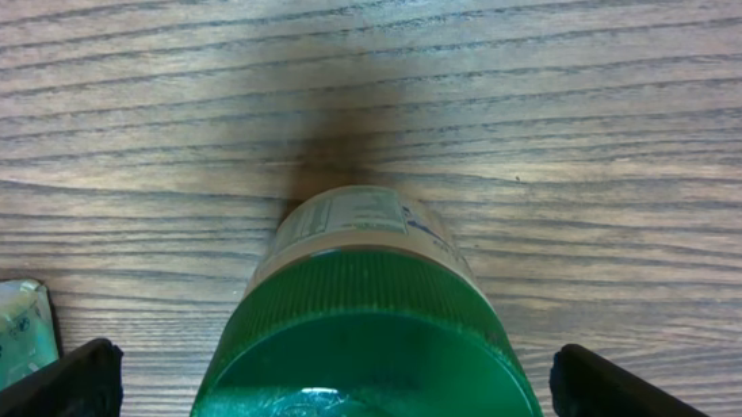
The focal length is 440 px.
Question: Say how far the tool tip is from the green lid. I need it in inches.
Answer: About 0.9 inches.

